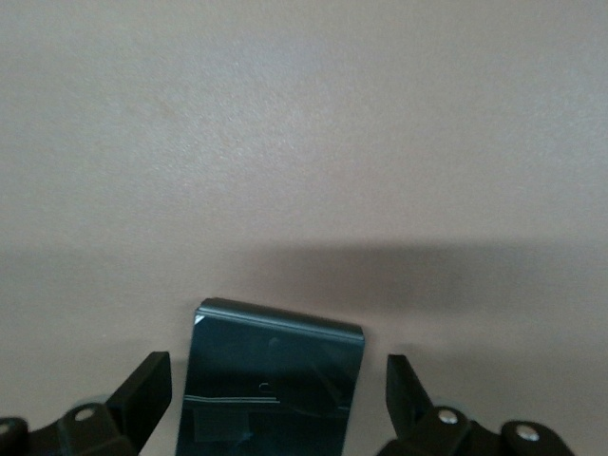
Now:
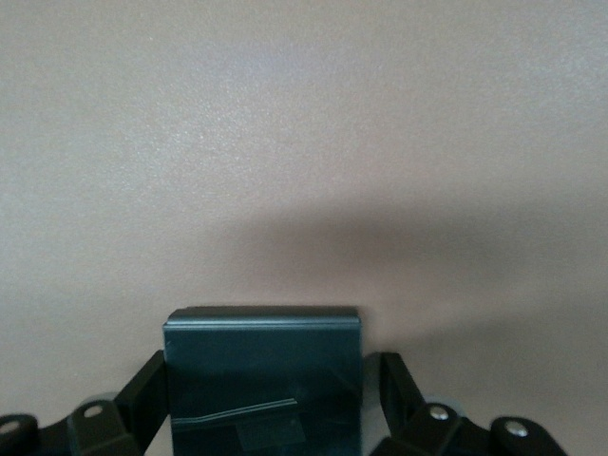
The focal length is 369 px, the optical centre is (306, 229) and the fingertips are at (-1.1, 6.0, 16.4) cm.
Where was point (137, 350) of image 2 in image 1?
[163, 325]
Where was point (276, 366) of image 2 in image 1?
[286, 364]
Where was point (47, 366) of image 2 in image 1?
[81, 323]
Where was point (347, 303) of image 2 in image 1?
[353, 321]
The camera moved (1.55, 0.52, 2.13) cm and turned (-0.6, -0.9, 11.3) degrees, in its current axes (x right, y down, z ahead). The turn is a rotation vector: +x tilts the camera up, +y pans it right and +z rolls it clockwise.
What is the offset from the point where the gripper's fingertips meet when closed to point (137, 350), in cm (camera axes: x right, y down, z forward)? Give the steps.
Same point in image 1: (163, 325)
Lens distortion: small
With the camera's turn undone = (163, 325) rotated by (0.6, 0.9, -11.3) degrees = (191, 346)
Shift in x = 191 - 137 = 54 px
Pixels from centre = 191 - 306 = -115 px
Depth = (focal length · move right - pixels from centre · move ahead) / shift = (369 · 1.55 - (-115) · 2.13) / 54 = (571.95 - (-244.95)) / 54 = 816.9 / 54 = 15.1 cm
Right of the camera = (x - centre x) · depth / focal length = (137 - 306) · 15.1 / 369 = -6.9 cm
Down from the camera = (y - centre y) · depth / focal length = (350 - 229) · 15.1 / 369 = 5.0 cm
From the fingertips = (right, down, depth) - fingertips = (-6.9, 5.0, 15.1) - (-1.1, 6.0, 16.4) = (-5.8, -1.0, -1.3) cm
Between the fingers? no
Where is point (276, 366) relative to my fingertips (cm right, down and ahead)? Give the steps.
Same point in image 1: (286, 364)
Lens distortion: small
With the camera's turn undone = (286, 364) rotated by (0.6, 0.9, -11.3) degrees = (318, 360)
Shift in x = 318 - 276 = 42 px
Pixels from centre = 318 - 306 = 12 px
Depth = (focal length · move right - pixels from centre · move ahead) / shift = (369 · 1.55 - 12 · 2.13) / 42 = (571.95 - 25.56) / 42 = 546.39 / 42 = 13.0 cm
Right of the camera = (x - centre x) · depth / focal length = (276 - 306) · 13.0 / 369 = -1.1 cm
Down from the camera = (y - centre y) · depth / focal length = (366 - 229) · 13.0 / 369 = 4.8 cm
From the fingertips = (right, down, depth) - fingertips = (-1.1, 4.8, 13.0) - (-1.1, 6.0, 16.4) = (0.0, -1.2, -3.4) cm
Between the fingers? maybe
